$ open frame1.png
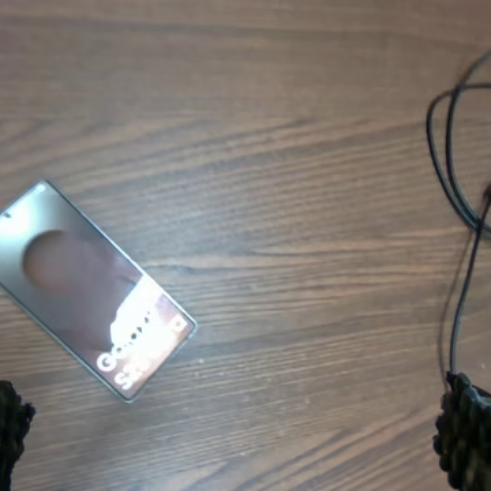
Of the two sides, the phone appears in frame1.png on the left.
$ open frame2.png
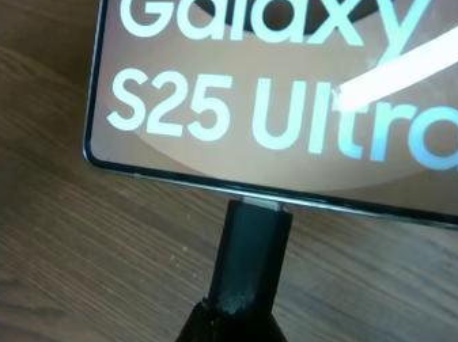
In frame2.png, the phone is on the right.
